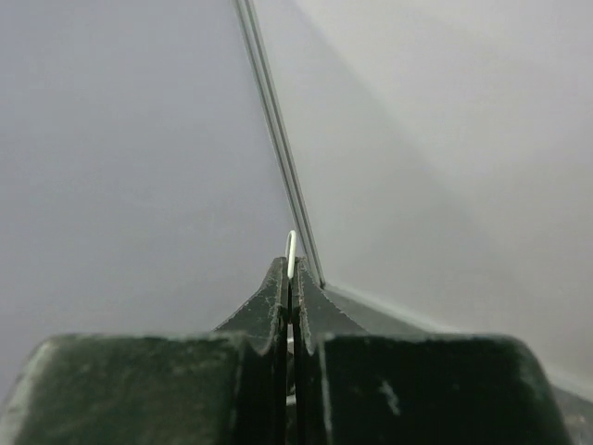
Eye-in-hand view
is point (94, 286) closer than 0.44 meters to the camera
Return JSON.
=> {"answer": false}
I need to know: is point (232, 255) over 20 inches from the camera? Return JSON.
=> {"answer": true}
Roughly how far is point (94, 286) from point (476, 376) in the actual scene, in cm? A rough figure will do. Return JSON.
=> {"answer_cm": 78}
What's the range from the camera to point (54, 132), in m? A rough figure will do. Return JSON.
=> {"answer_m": 0.60}
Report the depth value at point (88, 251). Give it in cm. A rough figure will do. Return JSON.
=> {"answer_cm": 67}
